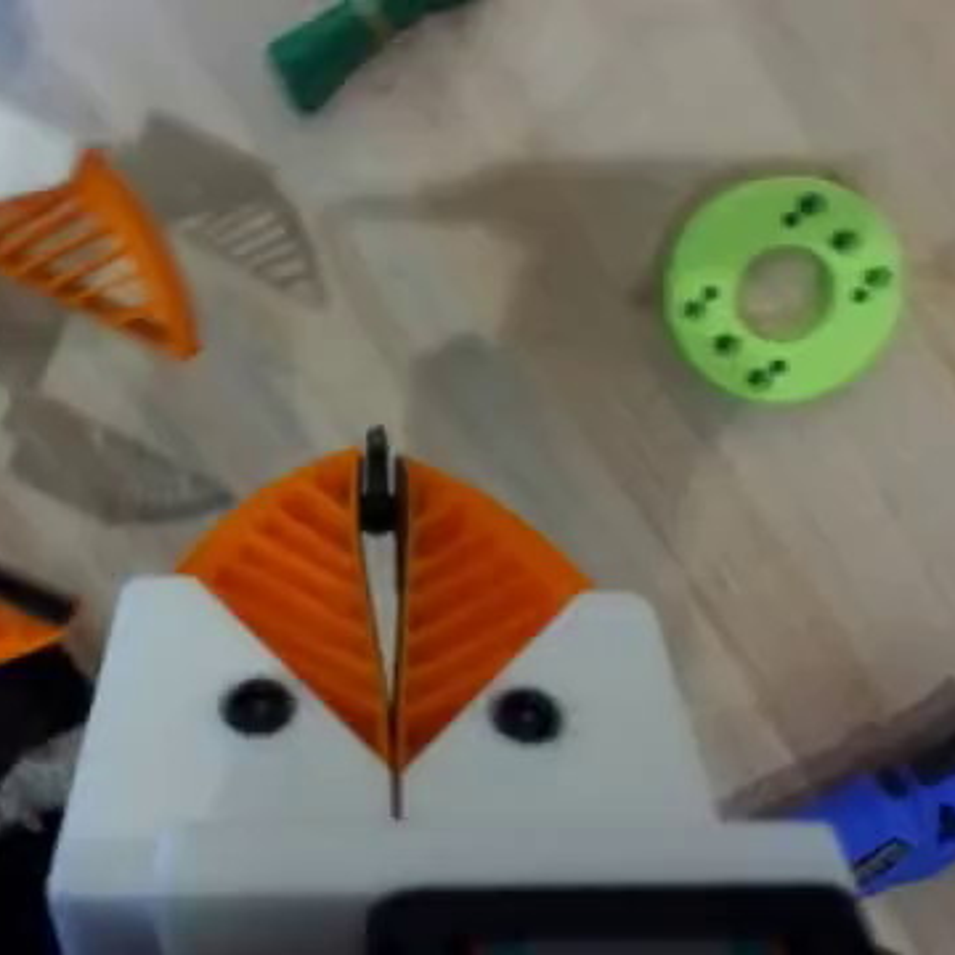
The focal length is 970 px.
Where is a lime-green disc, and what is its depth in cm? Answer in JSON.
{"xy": [775, 213], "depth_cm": 37.1}
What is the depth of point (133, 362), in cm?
43.7
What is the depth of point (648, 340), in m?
0.408
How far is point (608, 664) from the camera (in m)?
0.145
